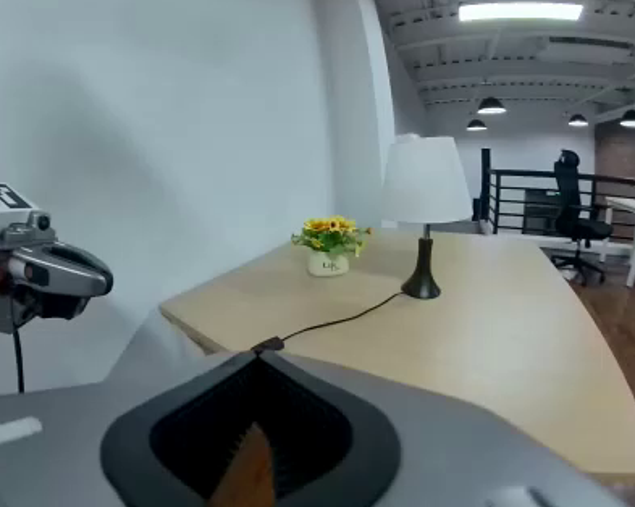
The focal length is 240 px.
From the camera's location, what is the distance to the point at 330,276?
727 mm

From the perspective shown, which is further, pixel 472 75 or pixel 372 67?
pixel 472 75

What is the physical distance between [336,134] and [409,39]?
2721 mm

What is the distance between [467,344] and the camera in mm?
417

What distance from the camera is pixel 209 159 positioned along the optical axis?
0.66 meters

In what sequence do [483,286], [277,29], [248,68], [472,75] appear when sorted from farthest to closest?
[472,75], [277,29], [248,68], [483,286]

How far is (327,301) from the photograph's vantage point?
0.60 meters

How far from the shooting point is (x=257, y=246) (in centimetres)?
90.3

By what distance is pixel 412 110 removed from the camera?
4208 mm

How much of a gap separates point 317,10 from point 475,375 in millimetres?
1886

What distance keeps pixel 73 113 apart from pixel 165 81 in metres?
0.27

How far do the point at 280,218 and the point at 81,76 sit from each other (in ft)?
2.72

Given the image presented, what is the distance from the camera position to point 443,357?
39.5 cm

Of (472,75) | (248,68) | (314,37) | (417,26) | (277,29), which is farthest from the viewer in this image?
(472,75)

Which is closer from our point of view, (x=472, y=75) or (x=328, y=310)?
(x=328, y=310)

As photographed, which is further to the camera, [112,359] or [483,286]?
[483,286]

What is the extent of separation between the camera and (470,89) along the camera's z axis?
4.36 meters

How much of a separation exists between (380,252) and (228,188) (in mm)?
582

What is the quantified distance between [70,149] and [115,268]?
29.4cm

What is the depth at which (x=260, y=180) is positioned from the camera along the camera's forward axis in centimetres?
87.5

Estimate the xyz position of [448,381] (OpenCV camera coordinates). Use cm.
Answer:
(20.4, 19.5, 34.5)

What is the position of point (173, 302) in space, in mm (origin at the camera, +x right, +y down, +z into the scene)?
(-376, 139, 572)

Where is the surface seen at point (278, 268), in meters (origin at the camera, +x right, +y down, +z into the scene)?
(-0.125, 0.051, 0.794)
